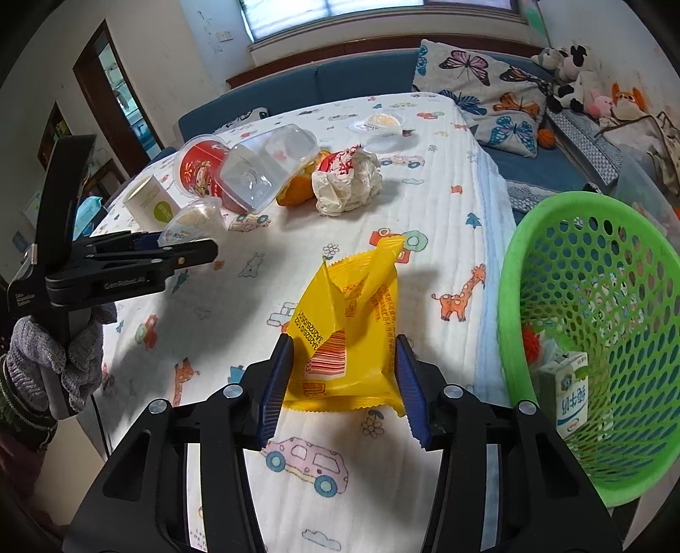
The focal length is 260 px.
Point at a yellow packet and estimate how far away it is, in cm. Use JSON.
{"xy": [343, 323], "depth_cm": 11.1}
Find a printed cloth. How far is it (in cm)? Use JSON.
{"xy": [352, 484], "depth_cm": 10.1}
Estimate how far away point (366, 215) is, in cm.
21.6
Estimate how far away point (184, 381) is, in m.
0.16
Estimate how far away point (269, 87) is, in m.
1.08
